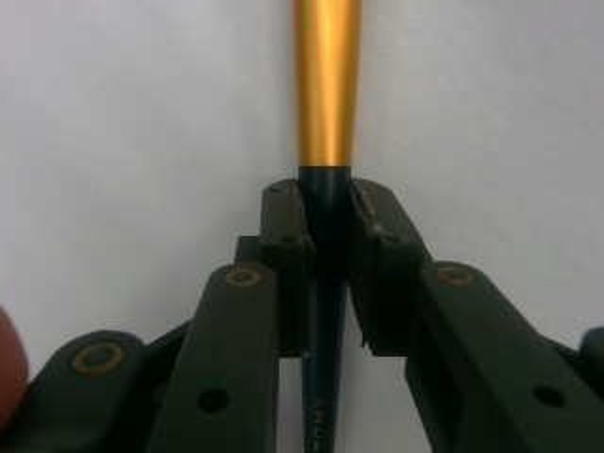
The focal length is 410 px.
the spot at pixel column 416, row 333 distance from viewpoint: 3.0 in
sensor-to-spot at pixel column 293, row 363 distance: 4.2 in
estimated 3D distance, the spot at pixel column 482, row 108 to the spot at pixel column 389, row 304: 2.3 in
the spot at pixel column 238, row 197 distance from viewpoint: 4.4 in
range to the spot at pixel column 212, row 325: 2.4 in
